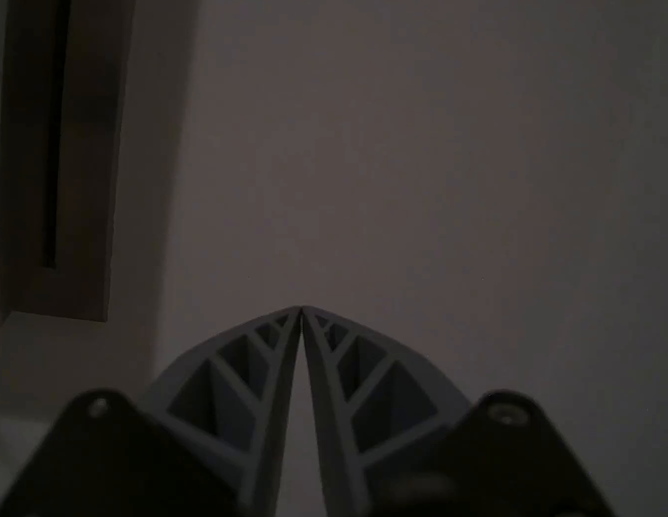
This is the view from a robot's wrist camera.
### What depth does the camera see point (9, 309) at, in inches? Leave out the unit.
6.6

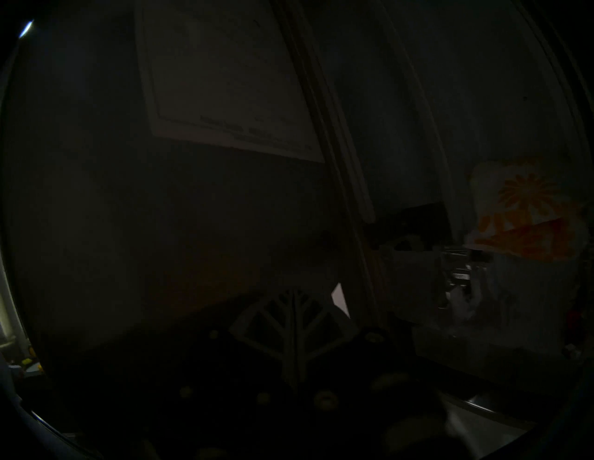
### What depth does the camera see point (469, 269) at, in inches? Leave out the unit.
7.0

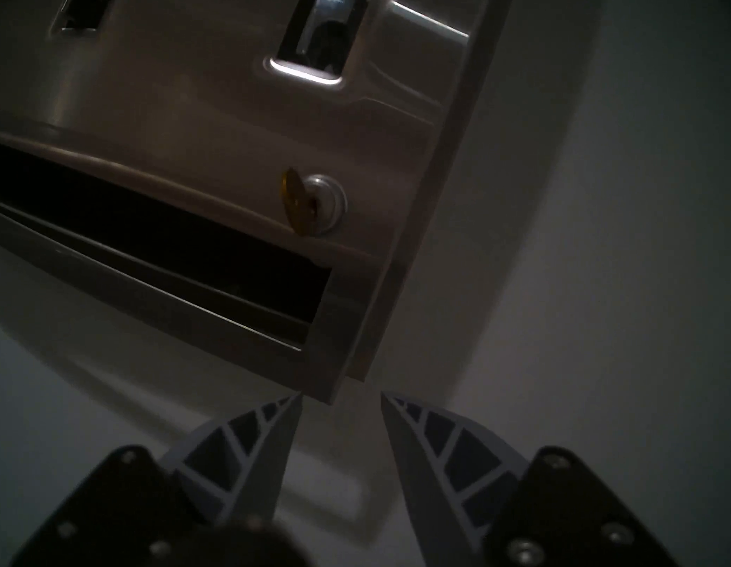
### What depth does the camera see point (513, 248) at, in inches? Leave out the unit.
8.6

